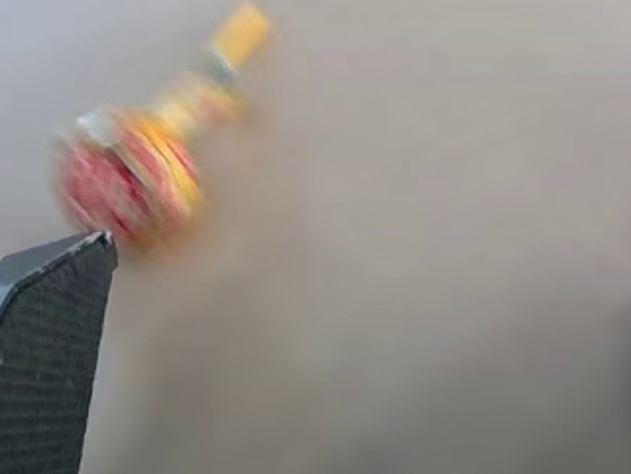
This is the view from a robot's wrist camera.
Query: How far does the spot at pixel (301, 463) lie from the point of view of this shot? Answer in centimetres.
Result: 10.2 cm.
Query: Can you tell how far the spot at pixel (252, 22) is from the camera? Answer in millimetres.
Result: 167 mm.
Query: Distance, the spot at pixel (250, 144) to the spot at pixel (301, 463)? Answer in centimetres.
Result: 6.8 cm.
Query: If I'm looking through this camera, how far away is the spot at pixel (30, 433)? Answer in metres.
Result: 0.075 m.
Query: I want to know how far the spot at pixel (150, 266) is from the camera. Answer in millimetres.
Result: 133 mm.
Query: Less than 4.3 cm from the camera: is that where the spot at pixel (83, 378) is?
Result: No.
